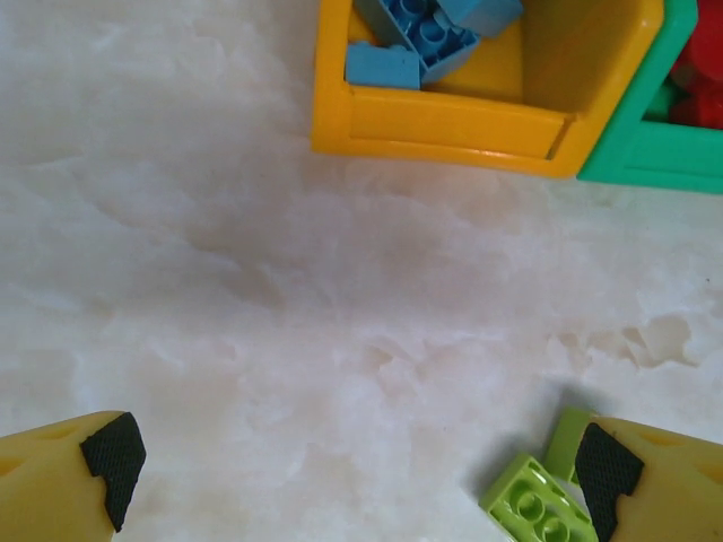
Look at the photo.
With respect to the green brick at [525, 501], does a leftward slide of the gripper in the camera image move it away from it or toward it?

Away from it

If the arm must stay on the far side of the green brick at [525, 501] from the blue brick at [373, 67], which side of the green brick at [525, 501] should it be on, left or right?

Right

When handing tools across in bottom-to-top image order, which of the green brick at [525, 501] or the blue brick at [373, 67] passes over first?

The green brick

